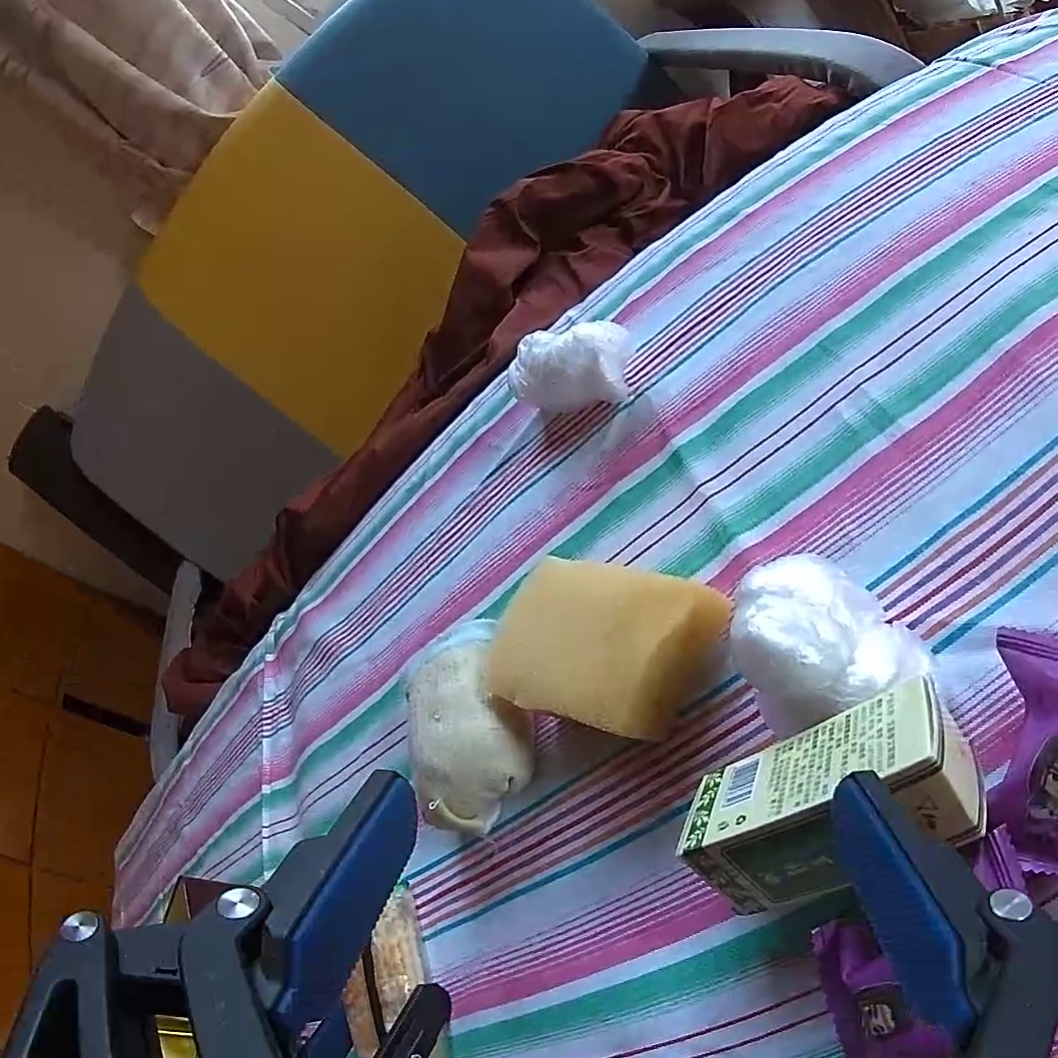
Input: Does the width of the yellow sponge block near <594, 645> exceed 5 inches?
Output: no
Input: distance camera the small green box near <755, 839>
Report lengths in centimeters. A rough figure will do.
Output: Estimated at 13 centimeters.
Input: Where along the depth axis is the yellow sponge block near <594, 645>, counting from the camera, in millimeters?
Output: That's 198 millimeters.
